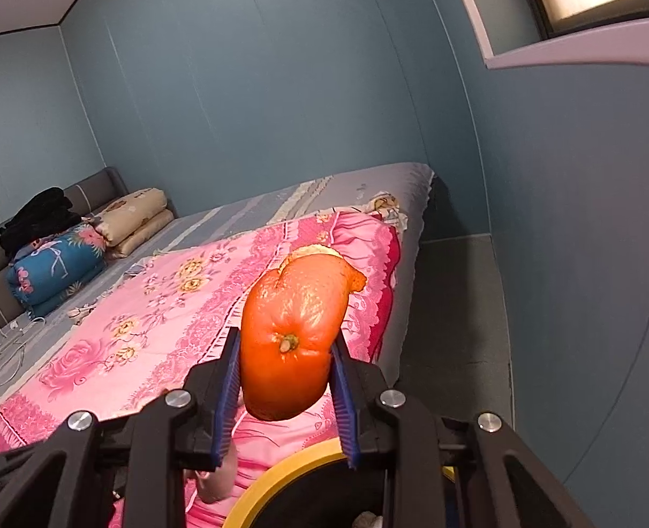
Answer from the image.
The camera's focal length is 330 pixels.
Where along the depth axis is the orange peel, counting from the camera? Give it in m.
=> The orange peel lies at roughly 0.10 m from the camera.
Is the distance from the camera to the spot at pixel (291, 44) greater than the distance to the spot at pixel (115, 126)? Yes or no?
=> no
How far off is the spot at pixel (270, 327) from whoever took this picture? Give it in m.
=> Seen from the camera, the spot at pixel (270, 327) lies at a depth of 0.10 m.
